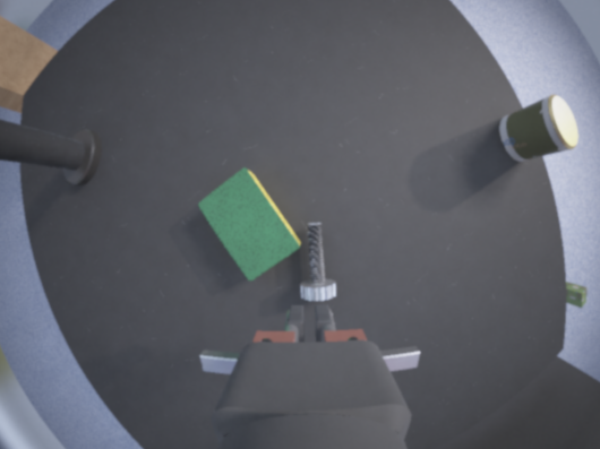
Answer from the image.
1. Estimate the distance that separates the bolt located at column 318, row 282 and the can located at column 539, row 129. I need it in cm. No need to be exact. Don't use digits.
Thirty-four centimetres
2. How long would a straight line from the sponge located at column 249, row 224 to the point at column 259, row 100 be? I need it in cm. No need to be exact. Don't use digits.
Sixteen centimetres
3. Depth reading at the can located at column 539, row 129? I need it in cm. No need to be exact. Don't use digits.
Eighteen centimetres
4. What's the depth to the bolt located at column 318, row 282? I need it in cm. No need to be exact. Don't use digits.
Twenty-five centimetres
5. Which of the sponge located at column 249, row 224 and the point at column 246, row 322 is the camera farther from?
The point at column 246, row 322
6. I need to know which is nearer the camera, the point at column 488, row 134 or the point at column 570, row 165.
The point at column 488, row 134
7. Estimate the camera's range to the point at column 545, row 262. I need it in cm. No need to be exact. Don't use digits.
Twenty-six centimetres
